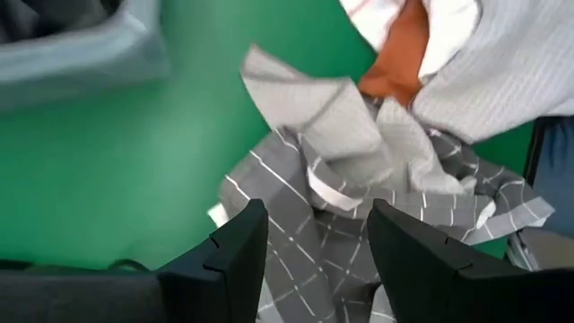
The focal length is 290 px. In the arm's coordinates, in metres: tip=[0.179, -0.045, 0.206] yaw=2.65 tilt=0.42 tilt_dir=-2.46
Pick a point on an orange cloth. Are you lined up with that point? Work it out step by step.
Orange cloth: pixel (389, 80)
Where the gripper would land: (274, 192)
Gap right in the picture ≈ 0.122 m
Gap up in the picture ≈ 0.111 m
Picture right, in the arm's axes = (cos(yaw), sin(yaw)) = (cos(2.65), sin(2.65)) = (-0.882, 0.472)
Picture up, in the arm's axes = (-sin(yaw), cos(yaw)) = (-0.472, -0.882)
Move = gap right × picture right + gap up × picture up = 0.122 × (-0.882, 0.472) + 0.111 × (-0.472, -0.882) = (-0.160, -0.040) m
Target = tip + move = (0.179, -0.045) + (-0.160, -0.040) = (0.019, -0.085) m
Distance to move = √((-0.160)² + (-0.040)²) = 0.165 m
Lined up (within 0.02 m)? 0.165 ≥ 0.02, so no
